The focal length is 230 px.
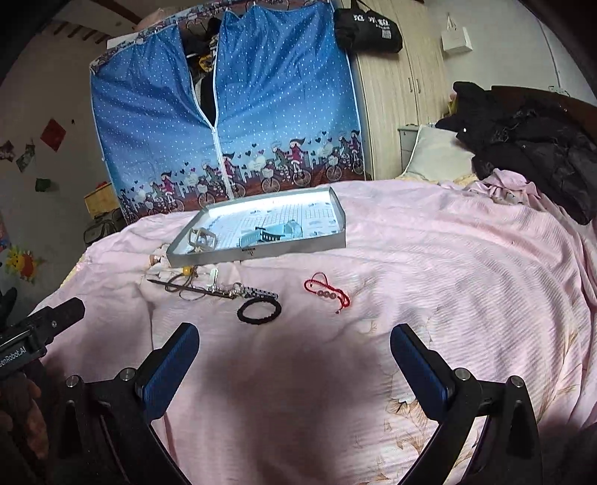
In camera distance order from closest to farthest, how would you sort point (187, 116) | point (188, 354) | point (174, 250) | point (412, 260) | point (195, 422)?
1. point (188, 354)
2. point (195, 422)
3. point (412, 260)
4. point (174, 250)
5. point (187, 116)

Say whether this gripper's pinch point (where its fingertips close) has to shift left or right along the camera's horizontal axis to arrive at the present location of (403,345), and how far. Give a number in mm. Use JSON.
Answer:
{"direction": "right", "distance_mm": 49}

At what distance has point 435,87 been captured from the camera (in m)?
0.94

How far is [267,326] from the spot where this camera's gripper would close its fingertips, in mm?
121

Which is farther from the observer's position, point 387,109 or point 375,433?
point 387,109

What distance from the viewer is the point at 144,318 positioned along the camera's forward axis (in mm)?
252

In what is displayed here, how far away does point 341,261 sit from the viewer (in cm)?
32.8

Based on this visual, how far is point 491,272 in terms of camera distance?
21.3cm

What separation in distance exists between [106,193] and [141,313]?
158.1 cm

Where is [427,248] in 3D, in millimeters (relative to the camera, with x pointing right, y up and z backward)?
(202, 18, -308)

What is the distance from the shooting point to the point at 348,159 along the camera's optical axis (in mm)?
1169

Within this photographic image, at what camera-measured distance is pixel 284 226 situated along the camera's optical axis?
0.40 metres

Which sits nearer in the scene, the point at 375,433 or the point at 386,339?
the point at 375,433

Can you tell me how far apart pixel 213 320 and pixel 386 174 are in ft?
4.43

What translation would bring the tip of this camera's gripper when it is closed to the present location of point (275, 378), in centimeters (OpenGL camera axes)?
(-1.8, -6.9, -5.6)

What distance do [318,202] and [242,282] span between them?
1.023ft

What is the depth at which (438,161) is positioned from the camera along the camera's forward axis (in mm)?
695

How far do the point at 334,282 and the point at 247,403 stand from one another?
0.599 ft

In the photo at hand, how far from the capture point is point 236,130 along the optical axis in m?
0.99

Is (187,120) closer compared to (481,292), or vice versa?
(481,292)

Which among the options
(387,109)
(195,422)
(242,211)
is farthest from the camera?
(387,109)

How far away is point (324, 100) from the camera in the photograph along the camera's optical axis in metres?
0.96

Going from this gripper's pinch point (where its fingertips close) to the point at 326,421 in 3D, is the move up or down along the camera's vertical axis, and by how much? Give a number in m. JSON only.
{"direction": "down", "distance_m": 0.087}

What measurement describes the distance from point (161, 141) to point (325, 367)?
130.4 cm

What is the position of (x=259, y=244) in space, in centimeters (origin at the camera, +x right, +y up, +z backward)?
(-5.8, 2.5, -37.2)

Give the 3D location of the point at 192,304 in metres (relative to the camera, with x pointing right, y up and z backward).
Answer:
(-0.140, -0.061, -0.290)

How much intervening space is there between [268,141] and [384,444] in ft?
3.91
